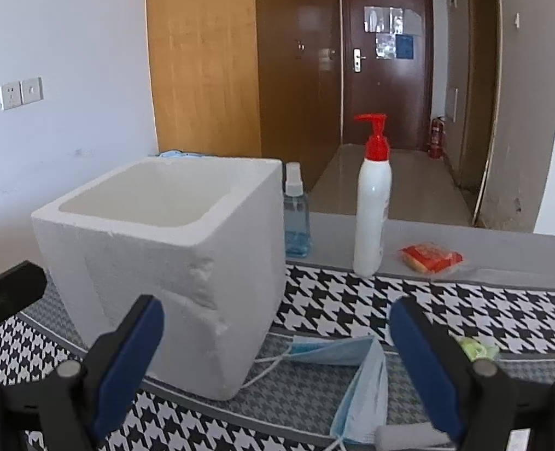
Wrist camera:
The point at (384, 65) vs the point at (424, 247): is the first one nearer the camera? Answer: no
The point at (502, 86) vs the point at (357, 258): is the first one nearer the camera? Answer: no
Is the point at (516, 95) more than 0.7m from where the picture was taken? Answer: yes
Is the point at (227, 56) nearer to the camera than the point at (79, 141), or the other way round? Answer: the point at (79, 141)
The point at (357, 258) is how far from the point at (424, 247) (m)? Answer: approx. 0.10m
